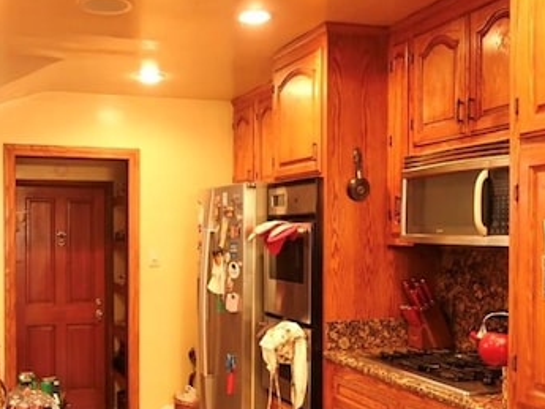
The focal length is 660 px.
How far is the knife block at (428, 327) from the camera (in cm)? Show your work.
Edges: (406, 329), (450, 329)
Real size: about 20.5 cm
Size in pixels = 450 - 406 = 44 px
Depth = focal length * real size / size in pixels = 660 * 20.5 / 44 = 307.5 cm
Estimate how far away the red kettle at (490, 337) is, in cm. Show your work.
Edges: (490, 312), (489, 366)
Real size: about 19.2 cm
Size in pixels = sqrt((490 - 489)^2 + (366 - 312)^2) = 54 px
Depth = focal length * real size / size in pixels = 660 * 19.2 / 54 = 234.7 cm
